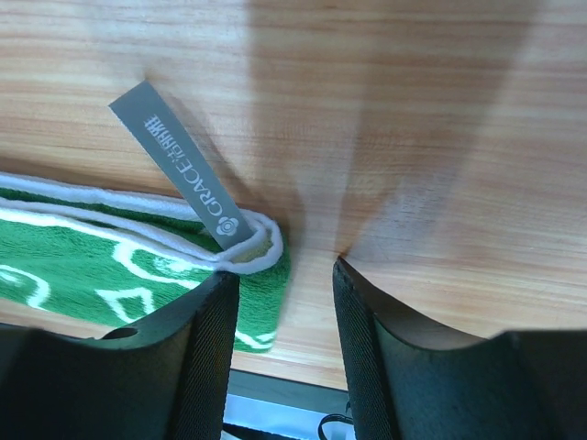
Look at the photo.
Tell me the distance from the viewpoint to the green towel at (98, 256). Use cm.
14.9 centimeters.
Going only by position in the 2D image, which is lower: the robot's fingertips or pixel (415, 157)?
The robot's fingertips.
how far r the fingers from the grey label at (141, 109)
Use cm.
8.3 centimeters.
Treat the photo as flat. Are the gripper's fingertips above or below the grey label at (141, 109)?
Below.
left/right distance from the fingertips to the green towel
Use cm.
7.9 centimeters left.
